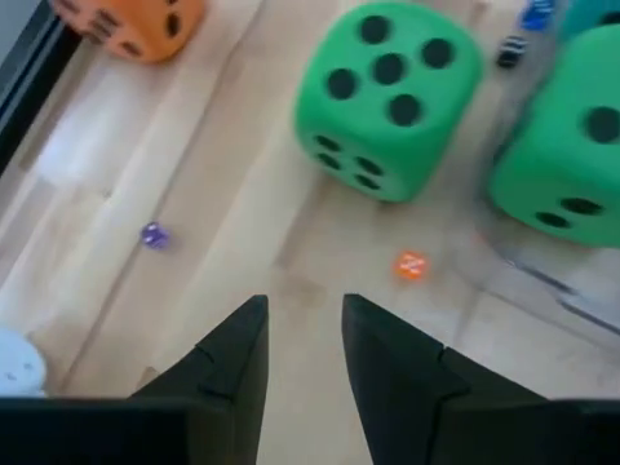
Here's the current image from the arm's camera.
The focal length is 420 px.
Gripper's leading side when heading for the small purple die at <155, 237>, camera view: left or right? left
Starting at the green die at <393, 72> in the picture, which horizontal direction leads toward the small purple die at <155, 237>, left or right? left
